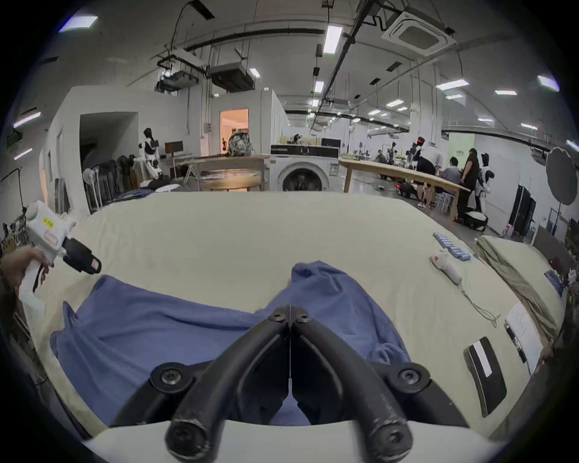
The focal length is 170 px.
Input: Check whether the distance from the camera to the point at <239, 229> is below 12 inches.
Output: Nope.
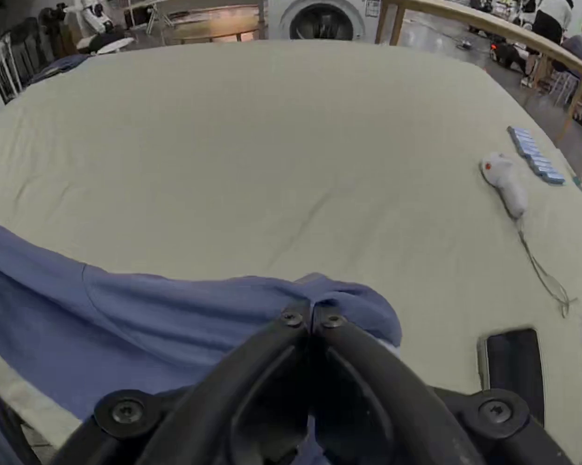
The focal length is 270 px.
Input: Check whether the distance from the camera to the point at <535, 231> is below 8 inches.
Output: Nope.
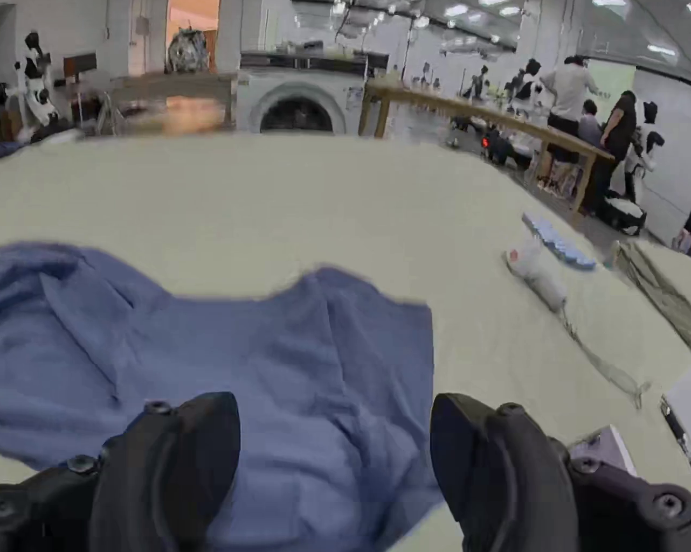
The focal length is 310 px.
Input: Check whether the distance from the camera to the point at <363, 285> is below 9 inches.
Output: Nope.
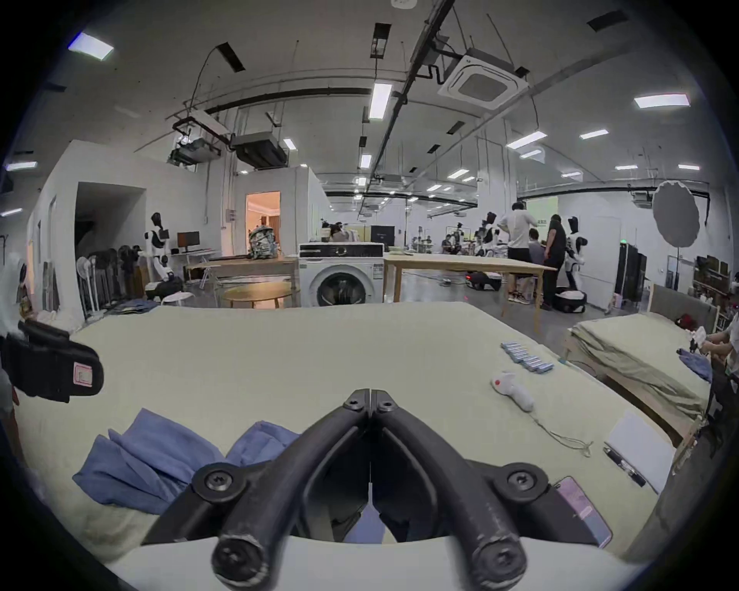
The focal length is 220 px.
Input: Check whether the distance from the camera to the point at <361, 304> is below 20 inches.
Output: Nope.
